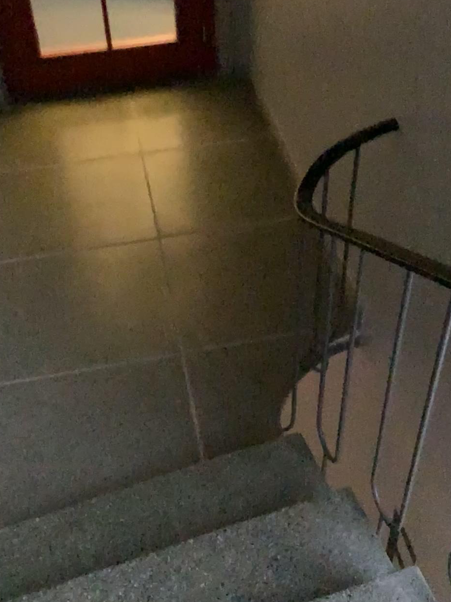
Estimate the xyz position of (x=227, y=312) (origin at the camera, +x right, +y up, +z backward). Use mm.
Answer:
(8, -43, -3038)

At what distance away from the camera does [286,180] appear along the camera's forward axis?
3.48m

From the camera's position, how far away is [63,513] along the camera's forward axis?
235 cm

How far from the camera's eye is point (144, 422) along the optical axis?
2.70 meters

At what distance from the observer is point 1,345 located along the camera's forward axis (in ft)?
9.69

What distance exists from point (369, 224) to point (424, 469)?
30.6 inches

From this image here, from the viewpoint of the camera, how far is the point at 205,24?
4155 mm

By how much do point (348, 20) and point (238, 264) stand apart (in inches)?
45.0

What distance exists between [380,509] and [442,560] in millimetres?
508

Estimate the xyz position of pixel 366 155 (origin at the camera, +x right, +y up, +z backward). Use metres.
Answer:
(0.45, 0.47, -2.50)

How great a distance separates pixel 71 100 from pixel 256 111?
104cm

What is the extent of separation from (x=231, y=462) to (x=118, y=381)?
603mm

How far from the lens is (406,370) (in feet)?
8.29

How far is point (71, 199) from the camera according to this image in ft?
11.8

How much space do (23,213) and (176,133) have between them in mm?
926

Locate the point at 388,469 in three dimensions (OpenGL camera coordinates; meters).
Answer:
(0.59, -0.61, -2.91)

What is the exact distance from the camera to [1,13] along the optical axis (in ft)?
12.8

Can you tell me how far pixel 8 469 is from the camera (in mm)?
2568
